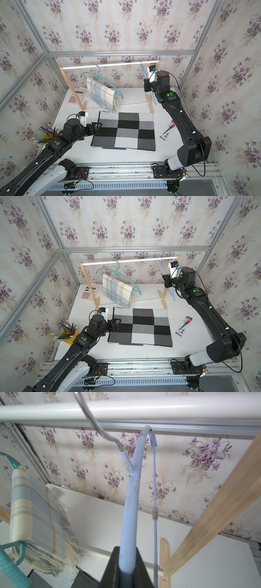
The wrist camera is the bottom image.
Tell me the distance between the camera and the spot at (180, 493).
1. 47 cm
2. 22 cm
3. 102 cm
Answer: 1
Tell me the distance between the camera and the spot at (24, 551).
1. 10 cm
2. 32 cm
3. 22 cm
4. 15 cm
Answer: 3
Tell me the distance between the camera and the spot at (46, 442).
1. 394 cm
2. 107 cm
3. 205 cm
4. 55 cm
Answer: 4
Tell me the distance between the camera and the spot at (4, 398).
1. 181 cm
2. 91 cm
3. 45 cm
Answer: 3
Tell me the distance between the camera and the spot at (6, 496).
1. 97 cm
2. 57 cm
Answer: 2
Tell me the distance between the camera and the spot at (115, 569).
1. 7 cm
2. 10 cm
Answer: 1
